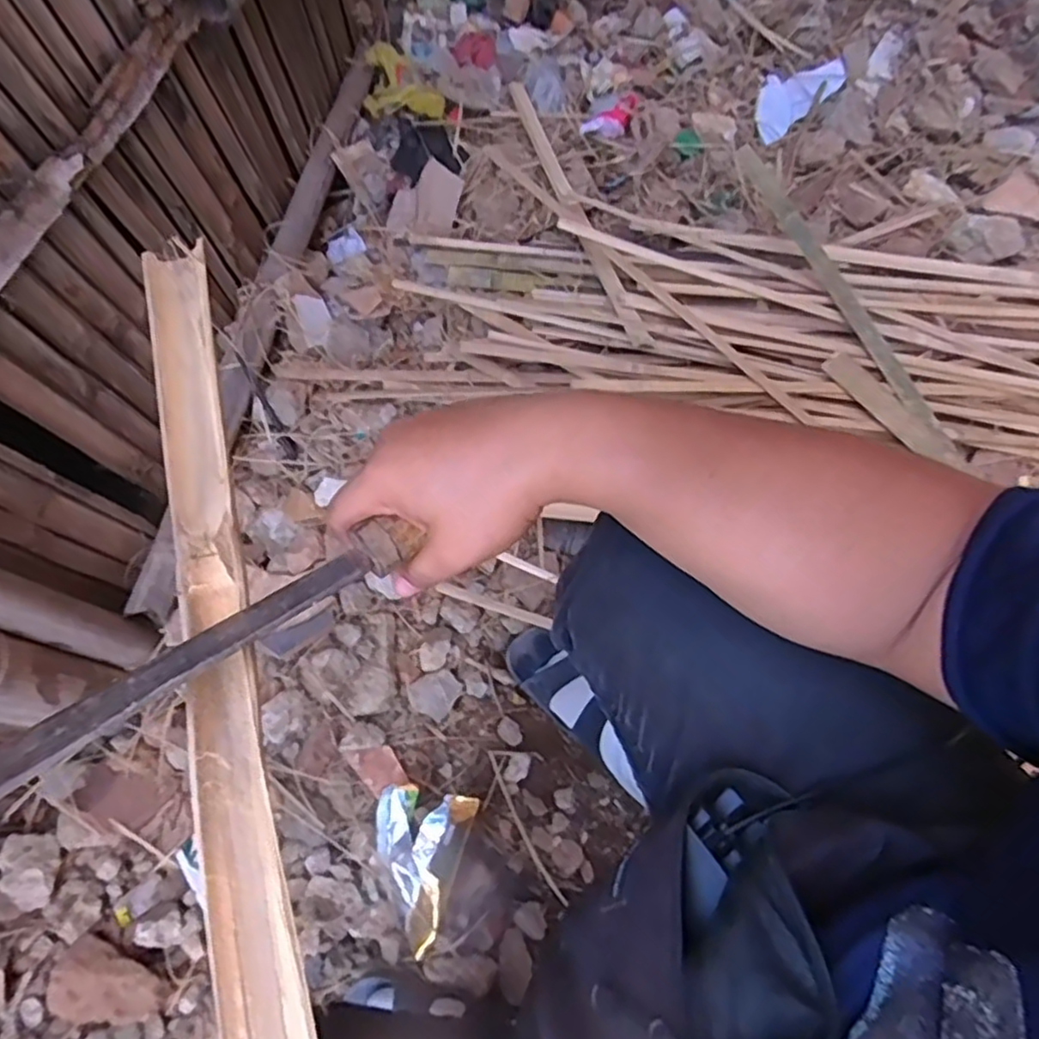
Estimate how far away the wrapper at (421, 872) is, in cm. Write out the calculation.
Opposite edges: (468, 796), (414, 958)
True size ≈ 17.0 cm
Size in pixels = √((468 - 414)² + (958 - 796)²) = 171 px
Focal length ≈ 670 px
Depth = focal length · true size / size in pixels = 670 · 17.0 / 171 = 66.6 cm
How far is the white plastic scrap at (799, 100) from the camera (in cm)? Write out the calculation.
Opposite edges: (758, 131), (842, 61)
True size ≈ 17.4 cm
Size in pixels = √((842 - 758)² + (131 - 61)²) = 109 px
Depth = focal length · true size / size in pixels = 670 · 17.4 / 109 = 107.0 cm
